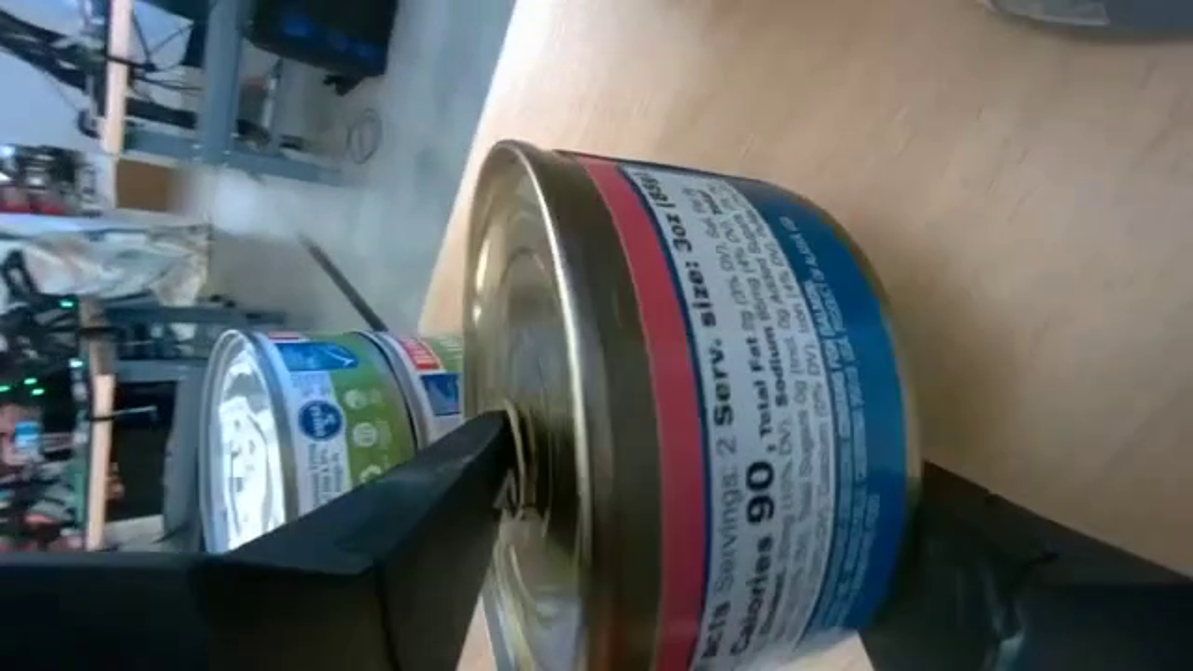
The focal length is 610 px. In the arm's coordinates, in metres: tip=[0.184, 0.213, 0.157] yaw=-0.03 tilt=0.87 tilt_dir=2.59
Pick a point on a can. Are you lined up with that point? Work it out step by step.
Can: pixel (681, 338)
Spot straight below the gripper: (657, 445)
Error right in the image ≈ 0.029 m
Error up in the image ≈ 0.017 m
Image right, in the arm's axes = (cos(yaw), sin(yaw)) = (cos(-0.03), sin(-0.03)) = (1.000, -0.030)
Image up, in the arm's axes = (-sin(yaw), cos(yaw)) = (0.030, 1.000)
Move = error right × image right + error up × image up = 0.029 × (1.000, -0.030) + 0.017 × (0.030, 1.000) = (0.030, 0.016) m
Target = tip + move = (0.184, 0.213) + (0.030, 0.016) = (0.214, 0.229) m
Distance to move = √(0.030² + 0.016²) = 0.034 m
Lined up (within 0.02 m)? 0.034 ≥ 0.02, so no
